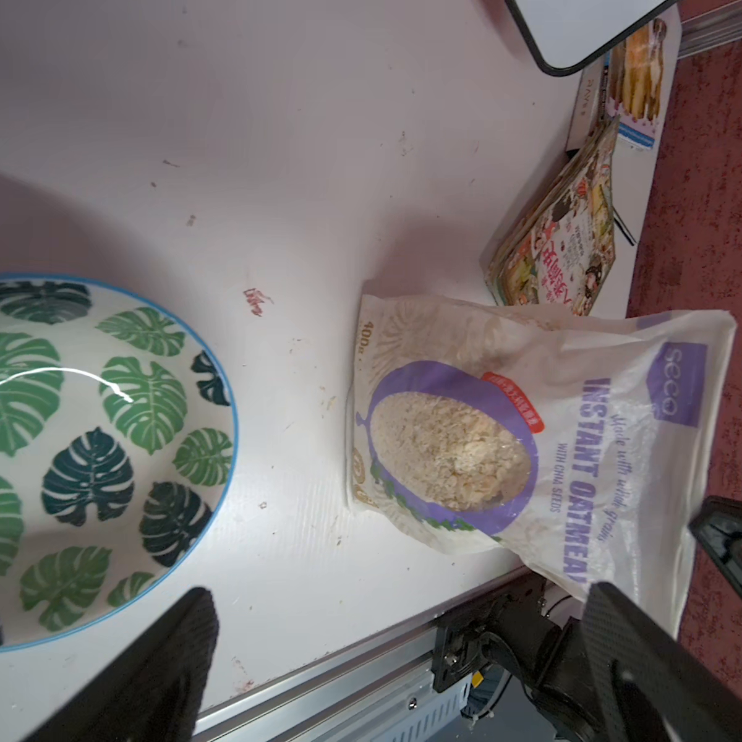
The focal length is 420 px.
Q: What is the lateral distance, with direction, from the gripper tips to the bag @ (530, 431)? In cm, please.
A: It comes to 6.2 cm right.
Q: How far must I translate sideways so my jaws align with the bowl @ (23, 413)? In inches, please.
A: Best guess: 6.0 in left.
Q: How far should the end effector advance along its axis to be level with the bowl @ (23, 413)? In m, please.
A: Around 0.081 m forward.
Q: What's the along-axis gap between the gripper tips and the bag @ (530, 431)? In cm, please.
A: Around 10.4 cm to go.
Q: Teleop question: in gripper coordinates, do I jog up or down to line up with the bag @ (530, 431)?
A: Move the gripper down.
